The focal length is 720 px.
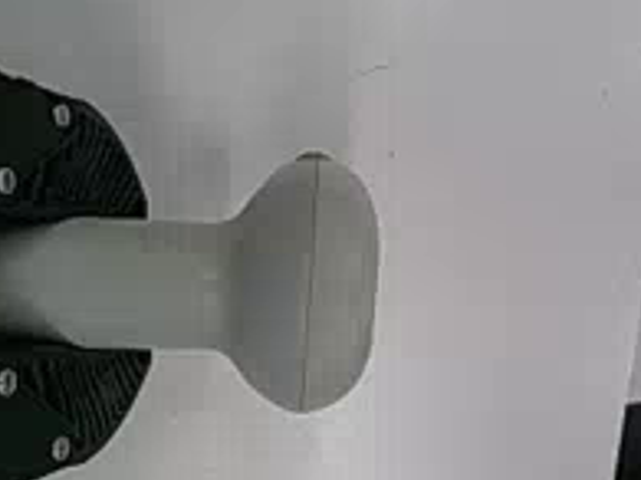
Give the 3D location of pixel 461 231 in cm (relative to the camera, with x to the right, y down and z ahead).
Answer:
(6.6, -0.4, 32.7)

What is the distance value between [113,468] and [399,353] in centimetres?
12.8

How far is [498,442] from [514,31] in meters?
0.203

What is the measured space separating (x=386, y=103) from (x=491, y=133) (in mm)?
62

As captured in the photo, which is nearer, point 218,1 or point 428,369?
point 218,1

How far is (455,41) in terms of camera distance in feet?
1.025

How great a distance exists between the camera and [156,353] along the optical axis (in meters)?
0.258

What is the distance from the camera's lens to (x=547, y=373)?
37.2 cm

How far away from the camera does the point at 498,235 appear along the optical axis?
34.0 centimetres

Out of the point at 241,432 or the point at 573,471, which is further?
the point at 573,471

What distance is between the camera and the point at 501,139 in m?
0.334

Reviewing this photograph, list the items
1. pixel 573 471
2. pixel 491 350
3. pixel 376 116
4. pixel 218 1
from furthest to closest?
pixel 573 471 > pixel 491 350 > pixel 376 116 > pixel 218 1

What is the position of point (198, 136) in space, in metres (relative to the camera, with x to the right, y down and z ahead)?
(-0.042, -0.036, 0.255)

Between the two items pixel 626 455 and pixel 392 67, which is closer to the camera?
pixel 392 67

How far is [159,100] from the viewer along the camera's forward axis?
0.247 meters

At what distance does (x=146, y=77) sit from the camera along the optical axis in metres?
0.244

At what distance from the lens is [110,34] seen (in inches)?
9.30

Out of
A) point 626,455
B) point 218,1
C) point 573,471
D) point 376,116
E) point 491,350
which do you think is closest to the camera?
point 218,1

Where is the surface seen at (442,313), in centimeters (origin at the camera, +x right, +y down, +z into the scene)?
(5.7, 3.4, 32.7)

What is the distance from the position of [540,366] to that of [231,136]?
0.693ft

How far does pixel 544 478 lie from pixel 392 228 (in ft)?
0.600

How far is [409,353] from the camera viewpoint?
0.319 meters

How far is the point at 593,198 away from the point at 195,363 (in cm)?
23.2
